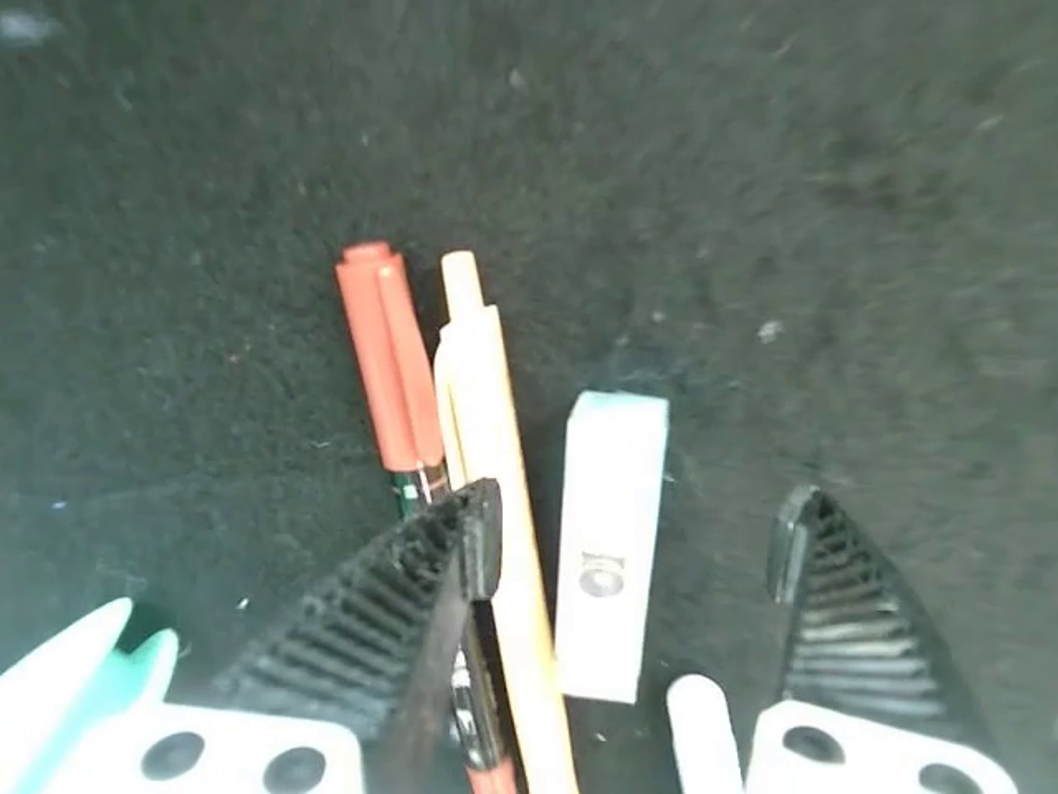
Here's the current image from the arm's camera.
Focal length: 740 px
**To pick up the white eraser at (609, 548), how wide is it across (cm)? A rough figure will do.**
About 2 cm.

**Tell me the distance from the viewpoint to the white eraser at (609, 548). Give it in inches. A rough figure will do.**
About 6 in.

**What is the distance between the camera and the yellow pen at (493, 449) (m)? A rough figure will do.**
About 0.14 m.

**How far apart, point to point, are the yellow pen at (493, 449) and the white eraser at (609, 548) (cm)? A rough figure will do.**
About 3 cm.

